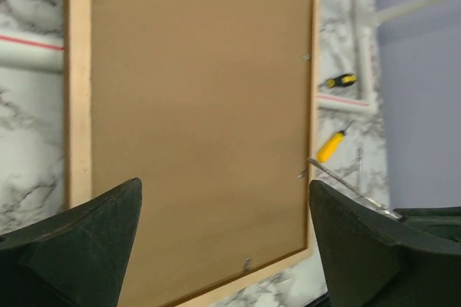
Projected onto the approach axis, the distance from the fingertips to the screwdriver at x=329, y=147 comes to 256 millimeters.
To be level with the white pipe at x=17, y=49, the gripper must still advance 111 millimeters.
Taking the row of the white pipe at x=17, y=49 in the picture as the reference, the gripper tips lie below it.
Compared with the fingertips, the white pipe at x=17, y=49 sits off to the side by 154 millimeters left.
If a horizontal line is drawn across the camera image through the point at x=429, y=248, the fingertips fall above it.
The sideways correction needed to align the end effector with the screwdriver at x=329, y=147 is 167 millimeters right.
